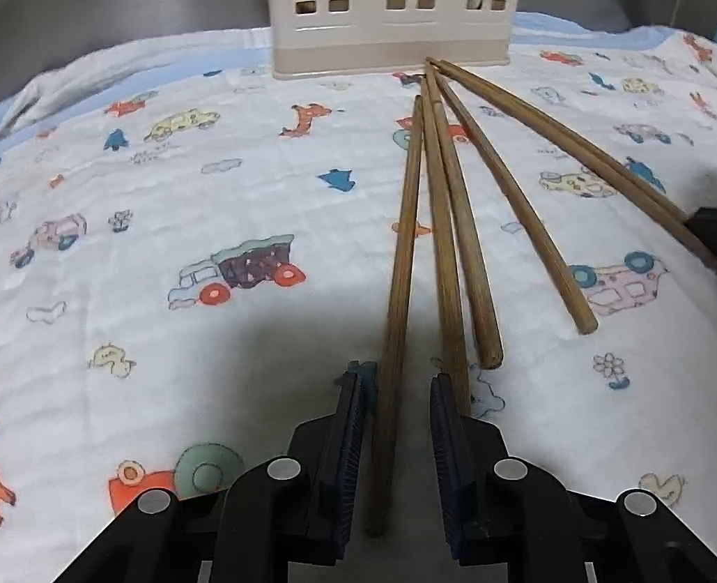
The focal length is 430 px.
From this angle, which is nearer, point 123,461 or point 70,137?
point 123,461

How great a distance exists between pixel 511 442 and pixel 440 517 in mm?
32

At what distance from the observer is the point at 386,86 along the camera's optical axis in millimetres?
264

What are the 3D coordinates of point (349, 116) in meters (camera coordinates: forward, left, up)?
(0.237, 0.007, 0.102)

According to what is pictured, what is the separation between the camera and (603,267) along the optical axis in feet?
0.529

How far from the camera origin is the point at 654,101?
0.280 meters

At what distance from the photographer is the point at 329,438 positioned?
91 mm

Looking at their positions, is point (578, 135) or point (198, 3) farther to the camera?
point (198, 3)

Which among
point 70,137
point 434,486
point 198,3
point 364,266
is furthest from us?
point 198,3

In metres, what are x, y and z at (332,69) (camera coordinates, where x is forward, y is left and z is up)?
(0.279, 0.021, 0.158)

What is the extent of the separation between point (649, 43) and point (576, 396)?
0.543m

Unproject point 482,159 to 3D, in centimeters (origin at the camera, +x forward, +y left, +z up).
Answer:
(20.9, -6.4, 6.9)

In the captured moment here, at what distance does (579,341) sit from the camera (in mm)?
140

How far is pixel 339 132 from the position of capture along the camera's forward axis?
0.225 meters

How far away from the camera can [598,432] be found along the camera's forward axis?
0.386 ft

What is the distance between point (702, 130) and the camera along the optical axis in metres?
0.257

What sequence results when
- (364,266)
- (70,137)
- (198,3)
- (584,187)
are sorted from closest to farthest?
(364,266) → (584,187) → (70,137) → (198,3)

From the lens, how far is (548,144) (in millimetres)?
221

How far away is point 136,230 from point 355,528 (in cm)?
15.6

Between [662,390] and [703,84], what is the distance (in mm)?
452

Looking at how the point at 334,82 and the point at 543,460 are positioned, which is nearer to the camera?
the point at 543,460

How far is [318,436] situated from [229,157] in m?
0.169

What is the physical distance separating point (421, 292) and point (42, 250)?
7.31 inches
